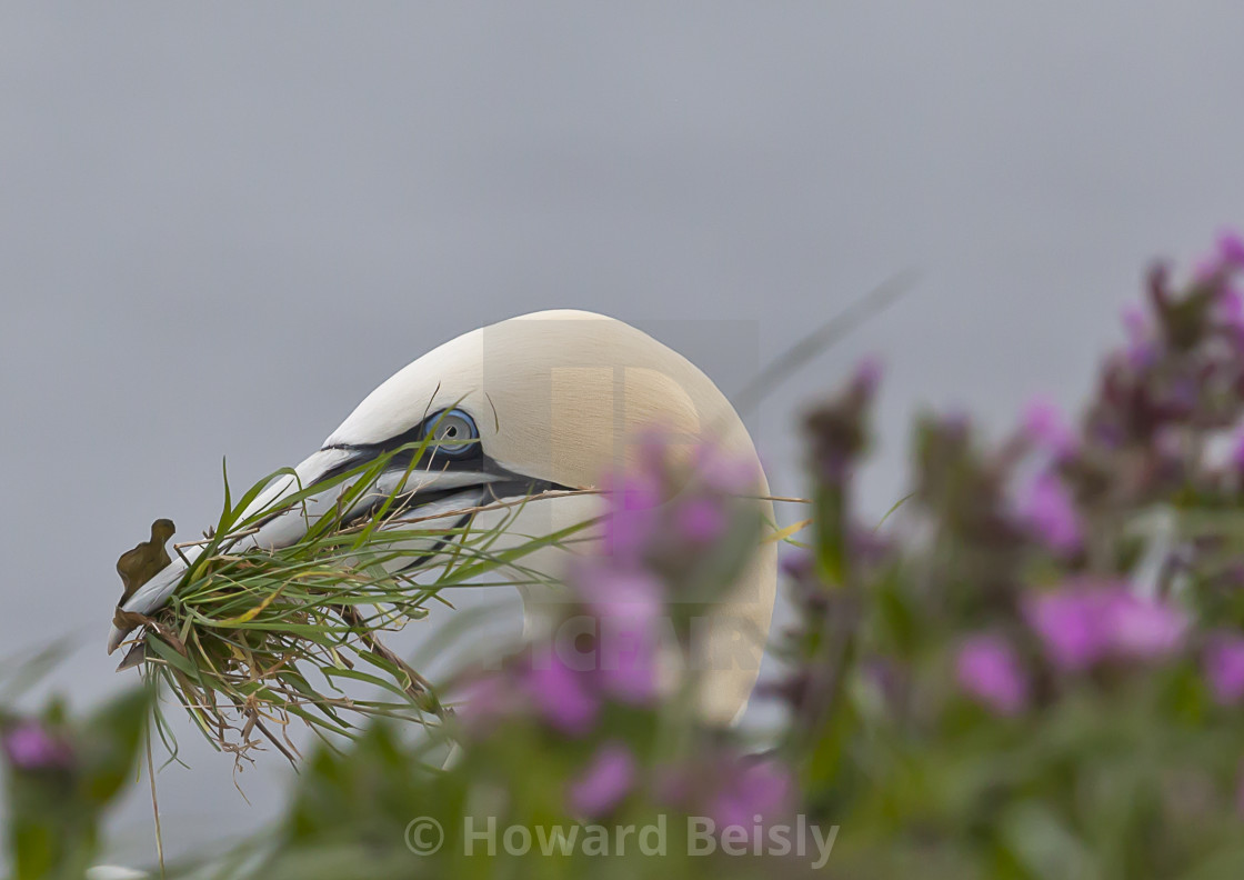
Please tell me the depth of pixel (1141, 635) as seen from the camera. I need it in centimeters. approximately 34.3 centimeters
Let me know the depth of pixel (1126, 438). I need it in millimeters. approximately 435 millimeters
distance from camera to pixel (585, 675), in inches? approximately 15.5 inches
